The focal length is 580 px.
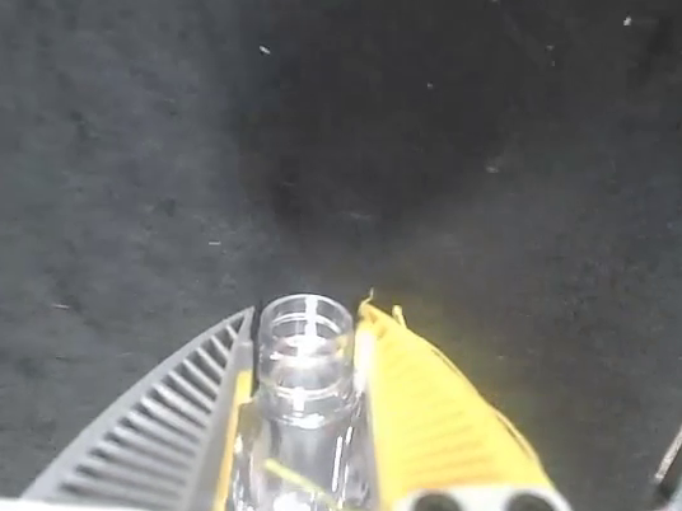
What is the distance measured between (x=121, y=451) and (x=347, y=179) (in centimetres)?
8.1

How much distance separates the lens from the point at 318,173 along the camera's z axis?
5.58 inches

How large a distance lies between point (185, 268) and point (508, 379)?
3.79 inches

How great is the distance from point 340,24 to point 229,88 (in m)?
0.029

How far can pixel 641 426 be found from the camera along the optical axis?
17.6 centimetres

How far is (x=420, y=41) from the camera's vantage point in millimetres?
130

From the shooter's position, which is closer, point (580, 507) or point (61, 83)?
point (61, 83)

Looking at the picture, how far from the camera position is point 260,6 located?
126 mm

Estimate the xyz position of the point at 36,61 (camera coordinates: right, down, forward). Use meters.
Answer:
(-0.069, -0.044, 0.130)

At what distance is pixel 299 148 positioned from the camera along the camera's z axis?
0.139 metres

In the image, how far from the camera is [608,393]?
0.170m

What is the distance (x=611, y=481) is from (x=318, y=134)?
143 millimetres

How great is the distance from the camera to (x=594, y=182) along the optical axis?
0.144 m

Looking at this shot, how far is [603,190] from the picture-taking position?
0.476 feet

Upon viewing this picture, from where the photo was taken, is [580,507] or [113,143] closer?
[113,143]

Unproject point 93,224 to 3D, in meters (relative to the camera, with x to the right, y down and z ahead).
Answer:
(-0.063, -0.008, 0.146)
